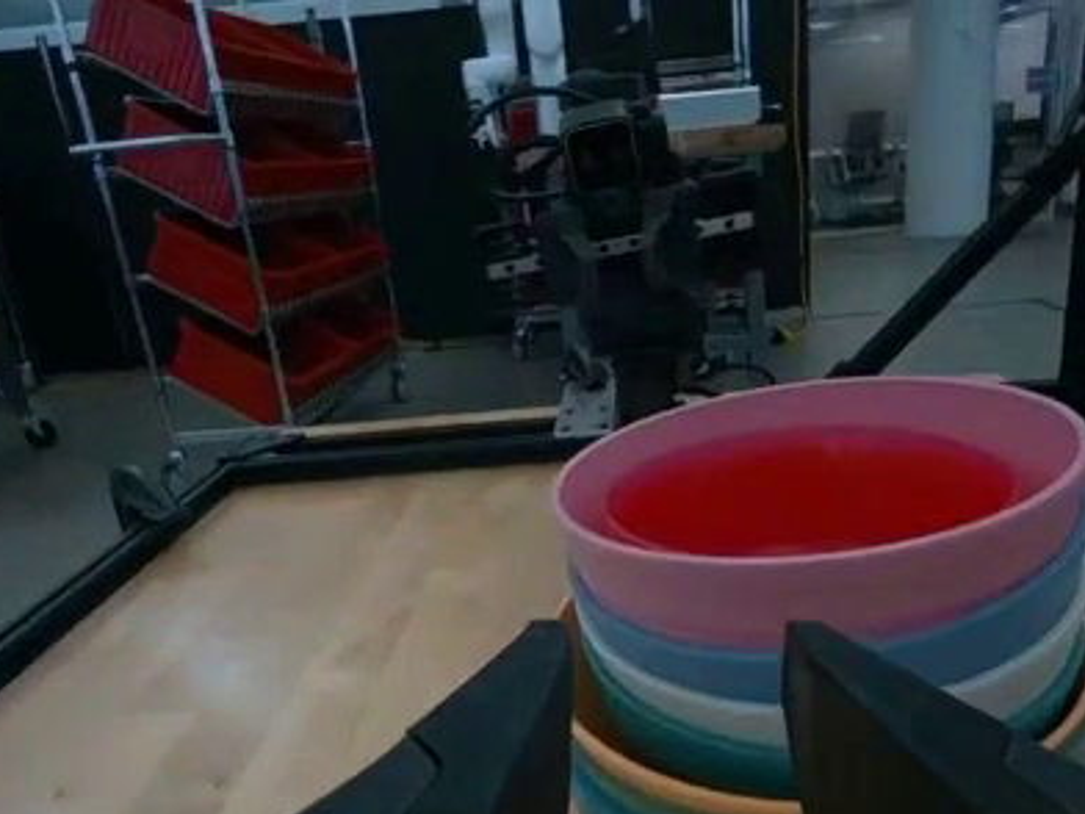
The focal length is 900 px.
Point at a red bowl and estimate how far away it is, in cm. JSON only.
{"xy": [817, 488], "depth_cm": 32.8}
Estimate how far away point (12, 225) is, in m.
3.735
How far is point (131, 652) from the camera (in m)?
0.500
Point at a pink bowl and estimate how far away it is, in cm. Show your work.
Pixel: (887, 591)
Endpoints: (566, 539), (1083, 484)
Span in pixels = sqrt((1083 - 566)**2 + (539 - 484)**2) = 520 px
True span ~ 12.8 cm
Depth = focal length * true span / span in pixels = 900 * 12.8 / 520 = 22.2 cm
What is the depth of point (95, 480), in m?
3.072
